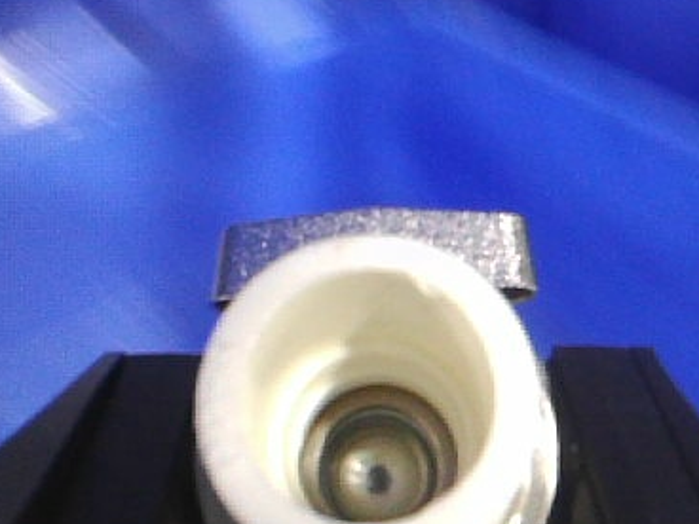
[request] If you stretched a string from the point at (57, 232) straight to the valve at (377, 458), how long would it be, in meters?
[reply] 0.403 m
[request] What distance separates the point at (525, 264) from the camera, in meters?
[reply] 0.110 m
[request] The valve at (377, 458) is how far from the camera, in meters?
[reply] 0.103 m
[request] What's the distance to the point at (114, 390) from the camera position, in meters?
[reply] 0.103 m
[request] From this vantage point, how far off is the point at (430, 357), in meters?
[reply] 0.103 m
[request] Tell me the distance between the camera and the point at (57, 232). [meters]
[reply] 0.475 m
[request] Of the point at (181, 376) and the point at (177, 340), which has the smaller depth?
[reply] The point at (181, 376)
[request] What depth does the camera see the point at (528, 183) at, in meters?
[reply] 0.457 m
